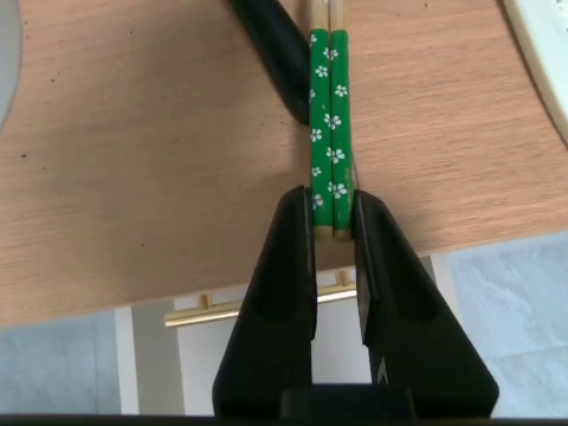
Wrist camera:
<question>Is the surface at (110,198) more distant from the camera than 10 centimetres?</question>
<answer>Yes</answer>
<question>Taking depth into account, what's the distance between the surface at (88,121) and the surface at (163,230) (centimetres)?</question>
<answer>It comes to 5.5 centimetres.</answer>
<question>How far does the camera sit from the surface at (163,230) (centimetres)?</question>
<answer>Maybe 15.4 centimetres.</answer>
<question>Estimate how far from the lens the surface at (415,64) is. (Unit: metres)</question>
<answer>Roughly 0.152 metres from the viewpoint.</answer>
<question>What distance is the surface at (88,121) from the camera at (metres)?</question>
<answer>It's 0.159 metres away.</answer>
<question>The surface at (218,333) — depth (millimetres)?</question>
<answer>About 521 millimetres from the camera.</answer>
